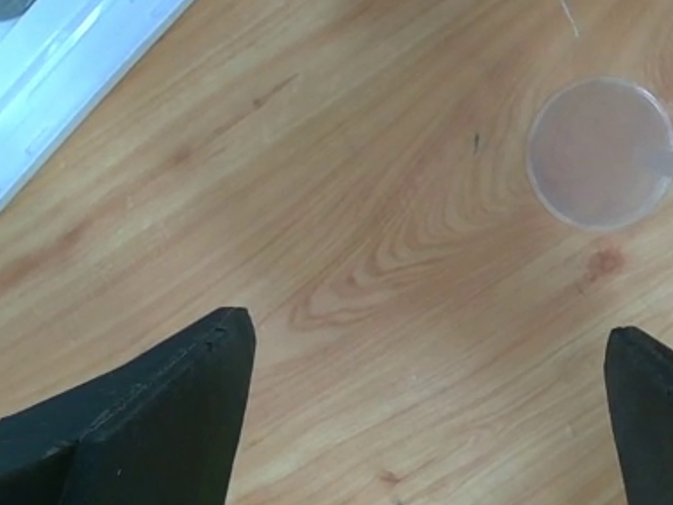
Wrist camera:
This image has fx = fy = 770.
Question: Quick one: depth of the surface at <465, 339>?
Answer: Depth: 325 mm.

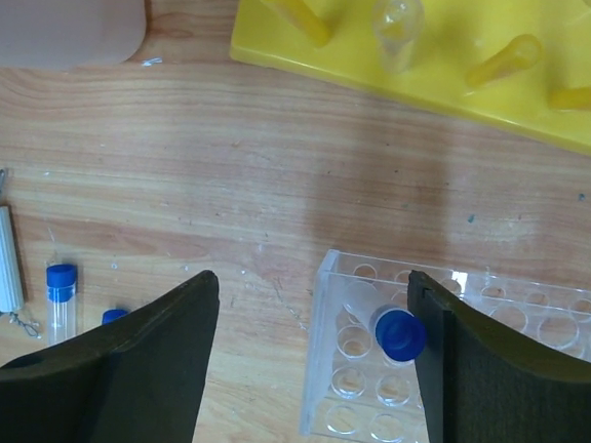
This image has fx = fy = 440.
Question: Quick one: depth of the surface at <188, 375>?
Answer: Depth: 117 mm.

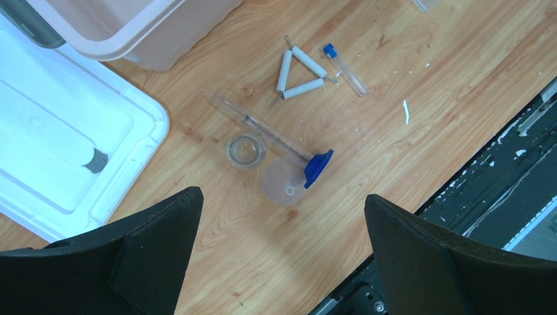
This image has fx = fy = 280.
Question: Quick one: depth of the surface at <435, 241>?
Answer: Depth: 83 mm.

